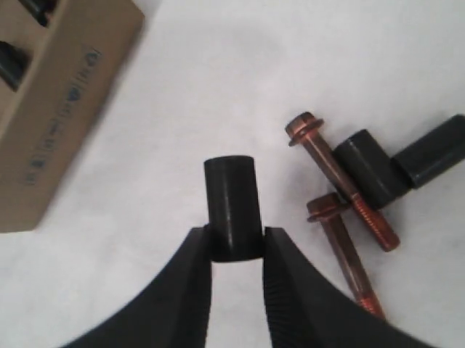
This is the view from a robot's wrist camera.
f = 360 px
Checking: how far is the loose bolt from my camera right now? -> 0.170 m
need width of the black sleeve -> 0.017 m
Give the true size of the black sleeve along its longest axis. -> 0.034 m
